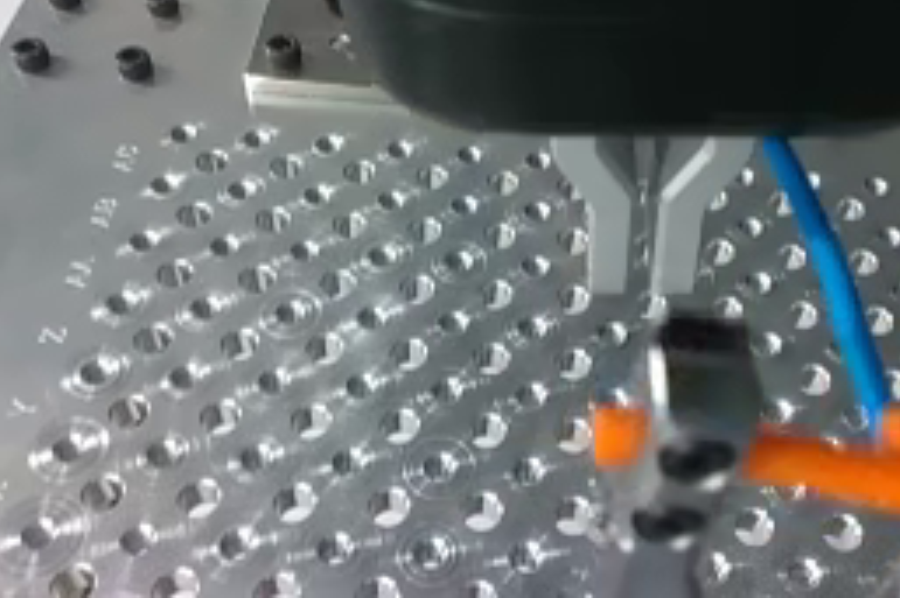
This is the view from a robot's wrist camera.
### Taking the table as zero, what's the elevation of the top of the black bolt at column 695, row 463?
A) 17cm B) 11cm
A

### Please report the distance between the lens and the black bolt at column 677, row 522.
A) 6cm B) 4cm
A

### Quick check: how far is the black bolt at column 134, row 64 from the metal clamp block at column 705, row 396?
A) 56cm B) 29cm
B

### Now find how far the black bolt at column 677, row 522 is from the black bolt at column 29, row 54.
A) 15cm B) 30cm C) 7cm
B

